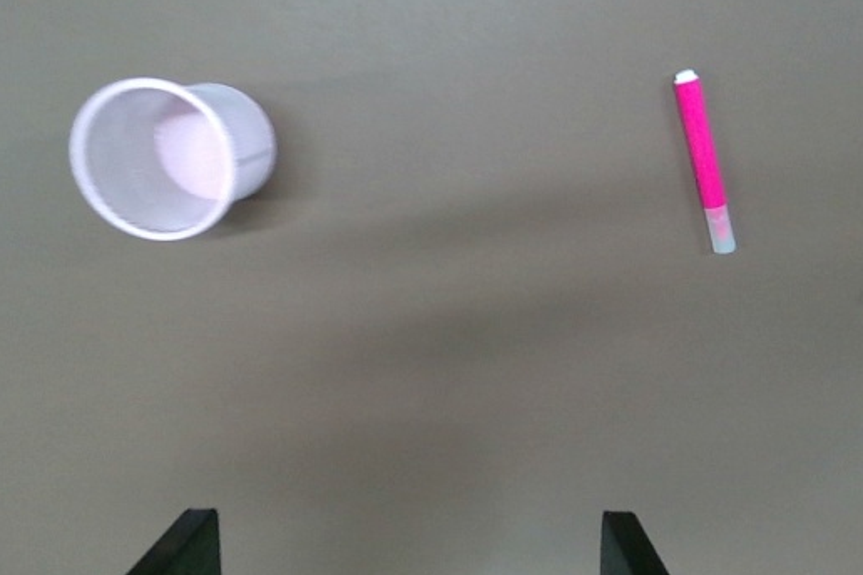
- Where does the pink marker at (688,82) sit relative to the end effector, in its frame, along all three axes?
[1] 0.166 m left, 0.171 m up, 0.283 m forward
[2] 0.166 m right, 0.171 m up, 0.283 m forward
[3] 0.166 m left, 0.171 m down, 0.283 m forward
[4] 0.166 m right, 0.171 m down, 0.283 m forward
- 2
